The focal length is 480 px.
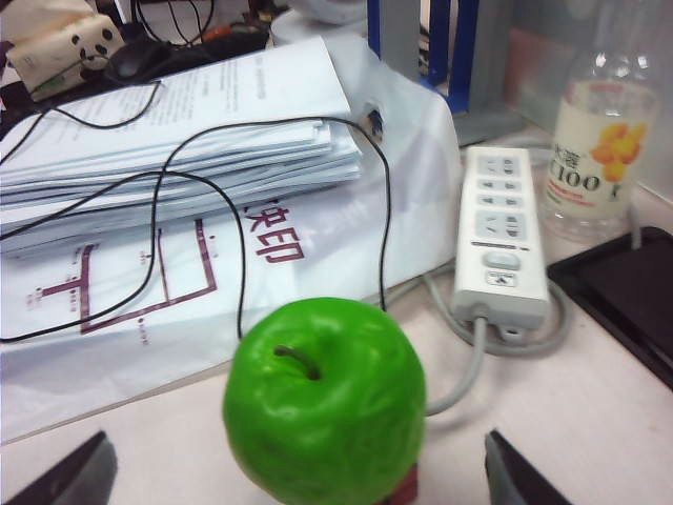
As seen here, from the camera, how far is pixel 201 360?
1.057ft

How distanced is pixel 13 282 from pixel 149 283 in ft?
0.374

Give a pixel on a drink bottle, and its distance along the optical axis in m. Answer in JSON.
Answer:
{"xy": [599, 158], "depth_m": 0.338}

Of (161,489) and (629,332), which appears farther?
(629,332)

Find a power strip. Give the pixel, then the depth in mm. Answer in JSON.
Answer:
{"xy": [502, 237], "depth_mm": 337}

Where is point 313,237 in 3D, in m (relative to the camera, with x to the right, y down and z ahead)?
(-0.022, -0.011, 0.374)

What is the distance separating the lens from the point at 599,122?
1.069 ft

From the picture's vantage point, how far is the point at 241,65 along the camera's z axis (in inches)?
20.33

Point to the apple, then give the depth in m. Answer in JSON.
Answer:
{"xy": [324, 404], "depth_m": 0.160}

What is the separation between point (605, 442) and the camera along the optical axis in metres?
0.268

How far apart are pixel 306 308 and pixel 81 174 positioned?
0.937 ft

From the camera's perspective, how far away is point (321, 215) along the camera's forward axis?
0.390 meters

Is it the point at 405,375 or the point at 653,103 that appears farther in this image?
the point at 653,103

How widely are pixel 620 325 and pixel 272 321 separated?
252mm

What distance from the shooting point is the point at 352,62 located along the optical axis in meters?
0.507

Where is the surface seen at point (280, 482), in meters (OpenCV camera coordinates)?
(-0.022, 0.080, 0.166)

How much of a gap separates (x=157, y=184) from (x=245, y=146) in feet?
0.239

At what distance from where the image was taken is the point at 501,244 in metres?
0.331

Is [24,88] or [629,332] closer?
[629,332]

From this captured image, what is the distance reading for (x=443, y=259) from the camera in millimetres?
360
